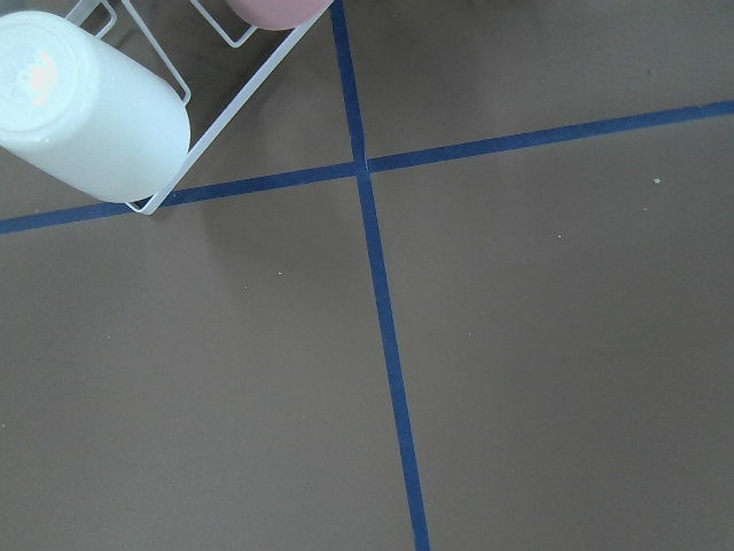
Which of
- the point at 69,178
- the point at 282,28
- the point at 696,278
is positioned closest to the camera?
the point at 69,178

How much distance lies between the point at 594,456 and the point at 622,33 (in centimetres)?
28.9

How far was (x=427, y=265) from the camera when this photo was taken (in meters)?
0.366

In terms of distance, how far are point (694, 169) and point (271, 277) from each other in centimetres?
29.8

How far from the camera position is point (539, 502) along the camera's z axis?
14.17 inches

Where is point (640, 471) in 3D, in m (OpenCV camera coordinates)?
(0.184, 0.130, 0.358)

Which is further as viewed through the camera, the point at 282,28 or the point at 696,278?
the point at 696,278

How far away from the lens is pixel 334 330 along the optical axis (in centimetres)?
36.7

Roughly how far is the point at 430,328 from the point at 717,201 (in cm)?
21.3

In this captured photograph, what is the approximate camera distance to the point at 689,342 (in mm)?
359

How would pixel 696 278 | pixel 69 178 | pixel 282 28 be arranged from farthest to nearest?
1. pixel 696 278
2. pixel 282 28
3. pixel 69 178

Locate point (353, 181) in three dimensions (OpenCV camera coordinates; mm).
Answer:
(-9, -67, 369)

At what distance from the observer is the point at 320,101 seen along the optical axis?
37.1 cm

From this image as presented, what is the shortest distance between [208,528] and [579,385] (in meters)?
0.272

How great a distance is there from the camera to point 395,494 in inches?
14.29

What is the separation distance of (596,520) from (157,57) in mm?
438

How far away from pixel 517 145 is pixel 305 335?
19.6cm

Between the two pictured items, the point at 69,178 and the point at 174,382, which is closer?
the point at 69,178

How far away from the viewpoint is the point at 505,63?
0.367 m

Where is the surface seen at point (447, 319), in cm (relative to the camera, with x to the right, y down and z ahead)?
(5.5, 2.8, 36.5)

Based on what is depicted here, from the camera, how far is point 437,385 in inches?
14.33

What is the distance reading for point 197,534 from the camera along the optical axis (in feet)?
1.202
